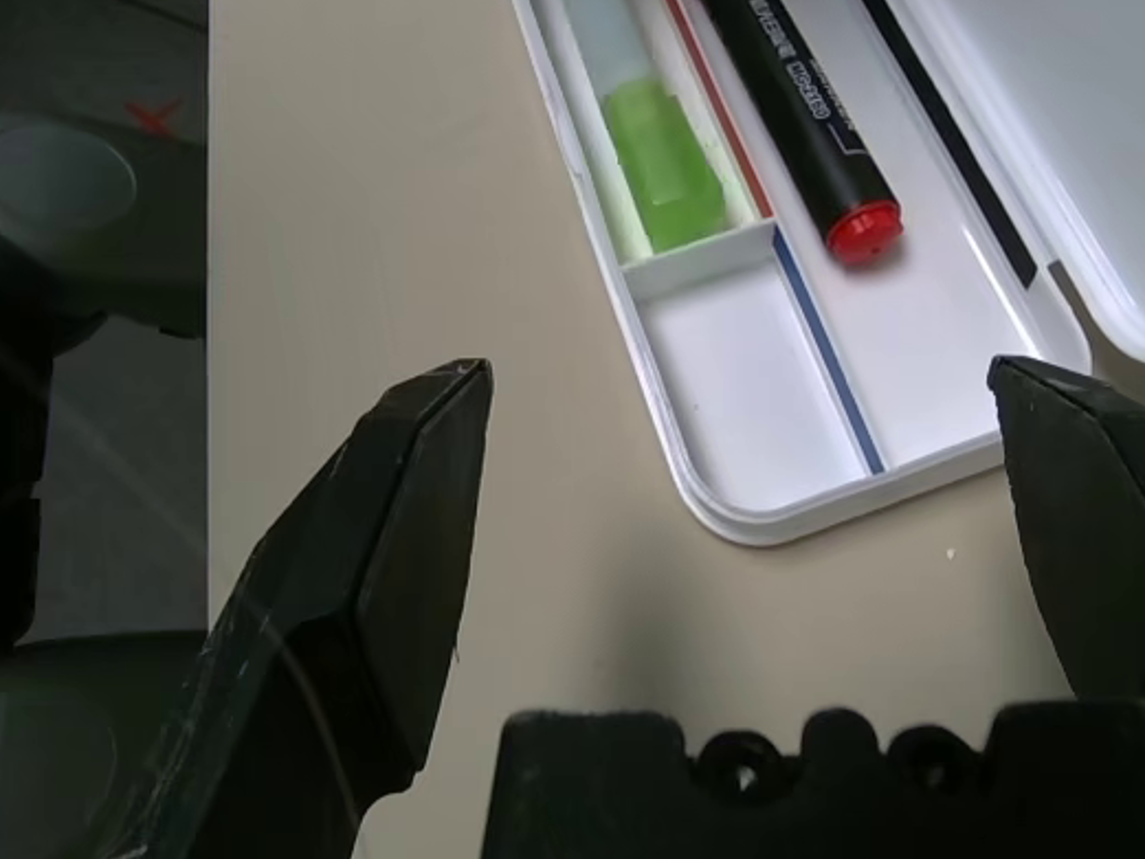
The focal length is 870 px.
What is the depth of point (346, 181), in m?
0.213
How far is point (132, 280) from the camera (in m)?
0.375
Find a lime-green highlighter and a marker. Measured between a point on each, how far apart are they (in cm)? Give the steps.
Lime-green highlighter: at (675, 187), depth ~ 18.6 cm
Marker: at (856, 214), depth ~ 18.6 cm
Offset in the image plane ~ 3.9 cm
Depth offset = 18.6 - 18.6 = 0.0 cm
Total distance = sqrt(offset in the image plane**2 + depth offset**2) = sqrt(3.9**2 + 0.0**2) = 3.9 cm
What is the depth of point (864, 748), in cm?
6.0
